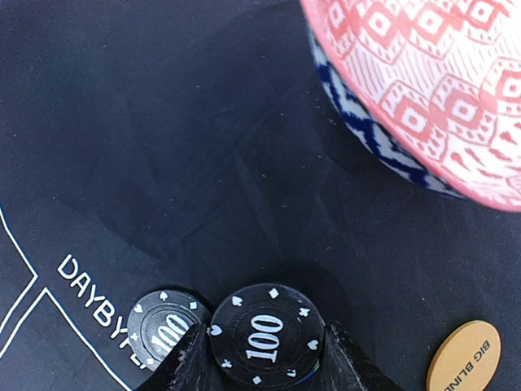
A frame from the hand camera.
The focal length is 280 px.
For a straight-on approach to the patterned bowl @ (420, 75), shift the end effector 7.4 centimeters right and 9.2 centimeters up.
In this image, the depth of the patterned bowl is roughly 10.8 centimeters.
With the gripper as reference, the orange BIG BLIND button sits to the right.
